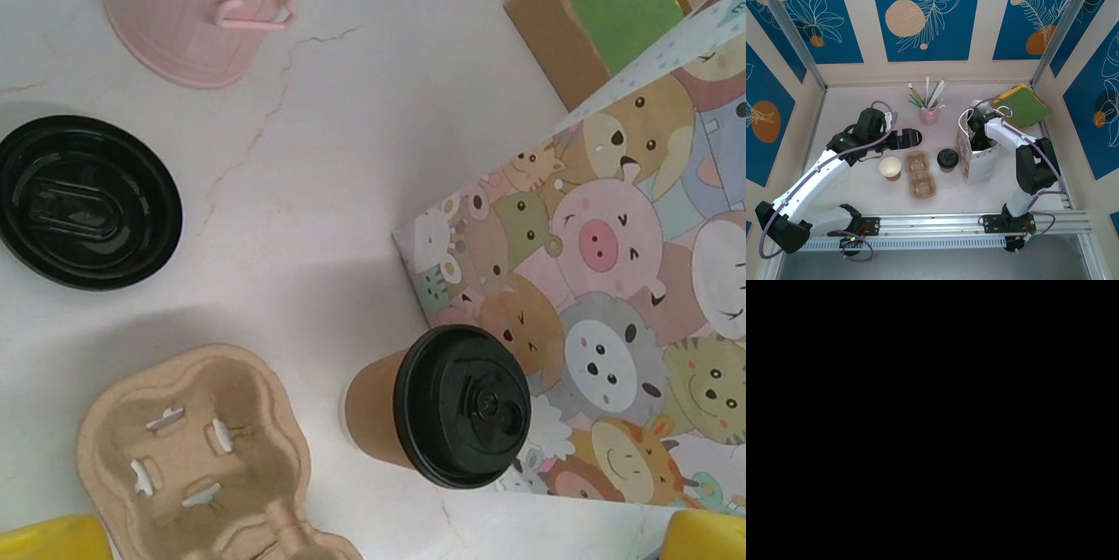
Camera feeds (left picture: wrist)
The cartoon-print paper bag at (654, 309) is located 223mm from the end effector's fingertips.
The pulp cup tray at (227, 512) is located 213mm from the end effector's fingertips.
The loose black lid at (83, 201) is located 269mm from the end effector's fingertips.
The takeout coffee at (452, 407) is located 187mm from the end effector's fingertips.
